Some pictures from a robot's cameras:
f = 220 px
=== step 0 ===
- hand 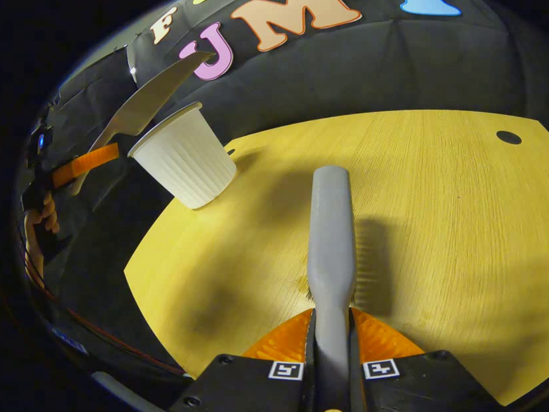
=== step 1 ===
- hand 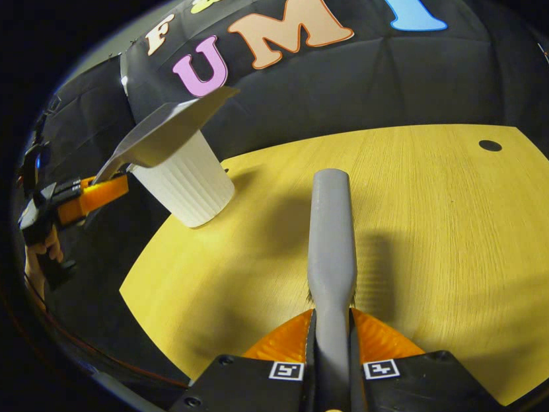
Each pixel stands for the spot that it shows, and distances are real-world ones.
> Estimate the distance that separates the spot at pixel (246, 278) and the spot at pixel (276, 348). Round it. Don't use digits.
twenty-two centimetres
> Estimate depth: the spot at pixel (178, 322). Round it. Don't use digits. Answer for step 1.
twenty-eight centimetres
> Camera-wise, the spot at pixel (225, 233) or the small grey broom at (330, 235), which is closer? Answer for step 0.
the small grey broom at (330, 235)
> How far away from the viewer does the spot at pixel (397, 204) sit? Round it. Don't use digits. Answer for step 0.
twenty-one centimetres
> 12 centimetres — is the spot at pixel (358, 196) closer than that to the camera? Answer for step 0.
no
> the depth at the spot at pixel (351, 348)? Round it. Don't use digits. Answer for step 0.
eight centimetres
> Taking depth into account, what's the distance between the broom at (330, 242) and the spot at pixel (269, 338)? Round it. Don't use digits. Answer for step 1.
seven centimetres
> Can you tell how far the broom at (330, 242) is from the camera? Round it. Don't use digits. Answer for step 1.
thirteen centimetres
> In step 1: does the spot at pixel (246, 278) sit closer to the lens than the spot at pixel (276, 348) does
no
